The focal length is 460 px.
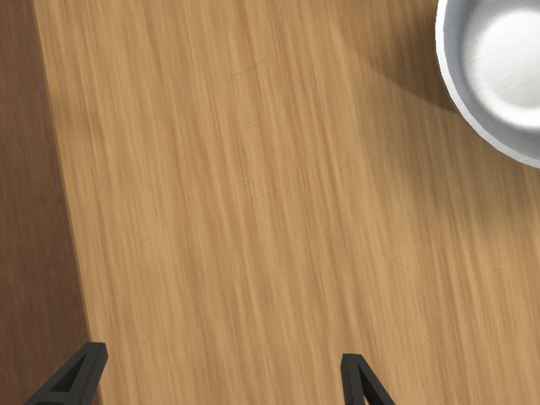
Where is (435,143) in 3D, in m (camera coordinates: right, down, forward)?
(0.076, -0.027, 0.214)

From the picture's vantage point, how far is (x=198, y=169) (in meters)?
0.21

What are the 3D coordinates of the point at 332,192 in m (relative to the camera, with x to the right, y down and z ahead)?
(0.028, -0.004, 0.211)

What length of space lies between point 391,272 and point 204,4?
0.487 feet

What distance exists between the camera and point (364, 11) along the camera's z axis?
21.4 centimetres

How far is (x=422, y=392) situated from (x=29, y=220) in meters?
1.03

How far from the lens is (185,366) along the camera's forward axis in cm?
20.6

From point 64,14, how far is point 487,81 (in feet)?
0.64

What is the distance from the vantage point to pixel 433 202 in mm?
213

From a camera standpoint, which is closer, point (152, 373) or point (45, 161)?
point (152, 373)

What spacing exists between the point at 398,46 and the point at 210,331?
0.510 feet

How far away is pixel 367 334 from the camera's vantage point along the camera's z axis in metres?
0.21

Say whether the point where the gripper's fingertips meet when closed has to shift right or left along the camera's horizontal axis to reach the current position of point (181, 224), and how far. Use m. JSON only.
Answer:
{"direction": "left", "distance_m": 0.026}

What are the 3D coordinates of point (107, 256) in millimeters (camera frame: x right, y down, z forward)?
(-72, 24, 206)

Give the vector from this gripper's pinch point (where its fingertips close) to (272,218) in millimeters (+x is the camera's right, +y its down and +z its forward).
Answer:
(15, -39, 68)

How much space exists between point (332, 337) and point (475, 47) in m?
0.15

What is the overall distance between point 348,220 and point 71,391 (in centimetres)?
13.1

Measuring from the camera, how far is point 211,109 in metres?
0.21

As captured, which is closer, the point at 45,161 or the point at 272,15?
the point at 272,15

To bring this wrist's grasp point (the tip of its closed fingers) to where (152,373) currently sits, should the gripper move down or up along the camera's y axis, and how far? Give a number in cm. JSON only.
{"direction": "down", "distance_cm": 2.9}

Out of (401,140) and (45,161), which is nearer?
(401,140)

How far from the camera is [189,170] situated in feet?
0.68

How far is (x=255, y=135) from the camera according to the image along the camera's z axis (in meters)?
0.21

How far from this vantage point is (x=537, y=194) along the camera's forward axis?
0.21 meters

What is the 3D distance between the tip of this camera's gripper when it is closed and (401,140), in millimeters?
127
